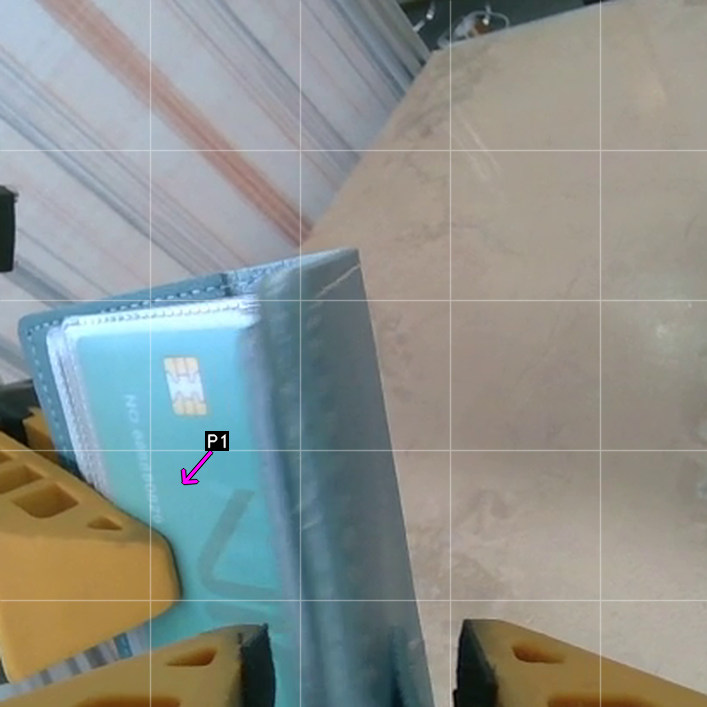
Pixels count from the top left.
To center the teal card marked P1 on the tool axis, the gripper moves 3.5 centimetres left and 0.2 centimetres up.
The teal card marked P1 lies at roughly 12.9 centimetres from the camera.
